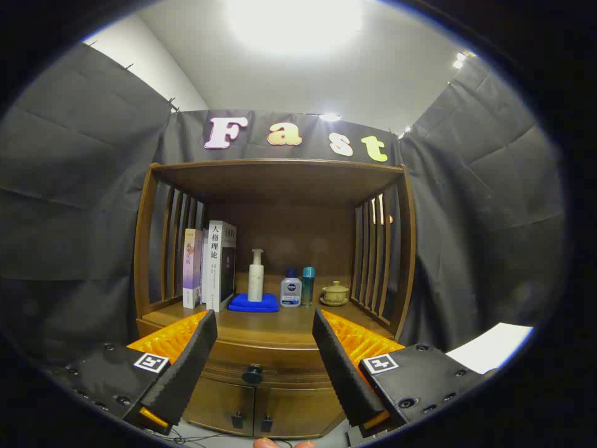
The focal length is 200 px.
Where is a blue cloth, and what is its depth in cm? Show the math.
Location: (239, 305)
Edges: (230, 303), (277, 303)
Size in pixels = 277 - 230 = 47 px
Actual size: about 12.5 cm
Distance from the camera = focal length * actual size / size in pixels = 200 * 12.5 / 47 = 53.2 cm
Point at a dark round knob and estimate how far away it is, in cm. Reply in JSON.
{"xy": [253, 375], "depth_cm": 29.3}
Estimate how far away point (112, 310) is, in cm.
65.1
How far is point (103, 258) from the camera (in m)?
0.68
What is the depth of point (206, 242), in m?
0.53
